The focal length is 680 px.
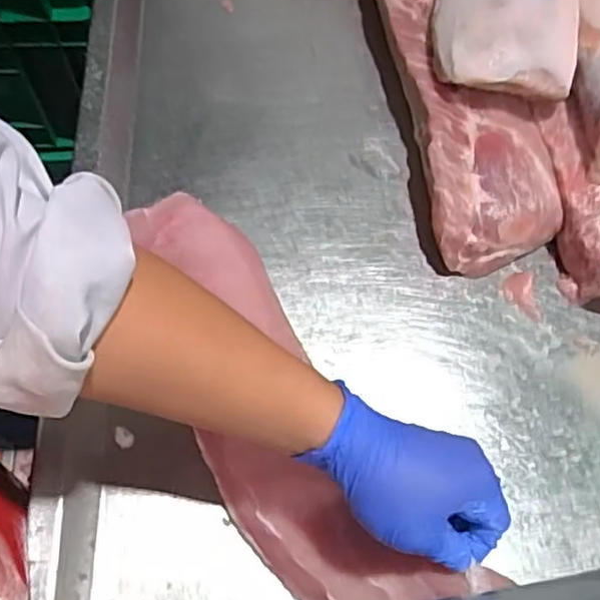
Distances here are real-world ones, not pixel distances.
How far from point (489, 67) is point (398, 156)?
12.3cm

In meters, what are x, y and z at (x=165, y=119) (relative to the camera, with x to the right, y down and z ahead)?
(-0.143, -0.191, 0.715)

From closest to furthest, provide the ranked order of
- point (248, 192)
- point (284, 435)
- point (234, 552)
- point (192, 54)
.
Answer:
point (284, 435)
point (234, 552)
point (248, 192)
point (192, 54)

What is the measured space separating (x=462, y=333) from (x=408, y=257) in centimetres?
8.8

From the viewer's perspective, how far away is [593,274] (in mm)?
615

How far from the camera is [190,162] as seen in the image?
2.252ft

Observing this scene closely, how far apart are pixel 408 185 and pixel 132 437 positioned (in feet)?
1.183

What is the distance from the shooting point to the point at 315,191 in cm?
67.8

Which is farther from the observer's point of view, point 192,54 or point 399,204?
point 192,54

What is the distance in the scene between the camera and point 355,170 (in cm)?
69.3

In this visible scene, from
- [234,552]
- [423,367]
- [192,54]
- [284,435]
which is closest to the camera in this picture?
[284,435]

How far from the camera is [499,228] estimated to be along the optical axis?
0.616 m

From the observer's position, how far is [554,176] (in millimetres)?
636

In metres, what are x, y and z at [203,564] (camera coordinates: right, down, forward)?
(-0.075, 0.204, 0.520)

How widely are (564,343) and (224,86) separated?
43.8 cm

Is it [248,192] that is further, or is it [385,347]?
[248,192]

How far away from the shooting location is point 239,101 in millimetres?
729

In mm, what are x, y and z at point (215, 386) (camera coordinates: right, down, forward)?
(-46, 47, 366)

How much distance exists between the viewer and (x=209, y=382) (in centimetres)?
36.5

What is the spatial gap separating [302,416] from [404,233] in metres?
0.328

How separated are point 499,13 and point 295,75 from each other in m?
0.223

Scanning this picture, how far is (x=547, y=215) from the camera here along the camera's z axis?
622 millimetres

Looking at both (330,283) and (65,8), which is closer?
(330,283)
